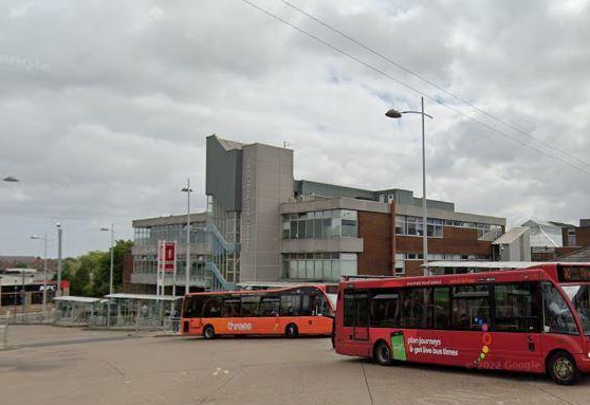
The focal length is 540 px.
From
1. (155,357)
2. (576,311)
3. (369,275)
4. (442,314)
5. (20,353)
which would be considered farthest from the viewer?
(369,275)

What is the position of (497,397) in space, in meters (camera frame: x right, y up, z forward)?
(3.86, -3.71, 9.82)

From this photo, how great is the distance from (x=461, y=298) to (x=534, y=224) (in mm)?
54408

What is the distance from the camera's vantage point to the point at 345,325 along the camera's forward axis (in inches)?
648

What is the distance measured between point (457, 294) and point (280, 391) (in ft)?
16.7

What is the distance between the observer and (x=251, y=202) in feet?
159

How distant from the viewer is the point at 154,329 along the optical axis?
129 ft

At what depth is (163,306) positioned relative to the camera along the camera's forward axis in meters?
41.6

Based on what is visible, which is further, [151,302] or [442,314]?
[151,302]

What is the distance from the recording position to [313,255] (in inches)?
1812

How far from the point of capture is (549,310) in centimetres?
1122

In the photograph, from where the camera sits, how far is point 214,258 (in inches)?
2085

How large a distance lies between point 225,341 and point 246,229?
21419mm

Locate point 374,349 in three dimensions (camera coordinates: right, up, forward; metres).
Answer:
(2.34, -4.32, 15.42)

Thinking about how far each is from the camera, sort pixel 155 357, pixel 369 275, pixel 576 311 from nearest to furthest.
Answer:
pixel 576 311, pixel 155 357, pixel 369 275

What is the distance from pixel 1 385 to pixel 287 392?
882 cm

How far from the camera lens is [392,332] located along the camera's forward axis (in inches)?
587

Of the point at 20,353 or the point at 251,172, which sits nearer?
the point at 20,353

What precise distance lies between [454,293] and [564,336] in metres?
2.98

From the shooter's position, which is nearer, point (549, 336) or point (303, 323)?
point (549, 336)

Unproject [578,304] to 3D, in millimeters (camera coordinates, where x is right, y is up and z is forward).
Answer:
(6174, -2207, 11193)

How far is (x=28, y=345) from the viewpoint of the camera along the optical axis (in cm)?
3036

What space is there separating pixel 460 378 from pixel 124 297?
35.2 metres
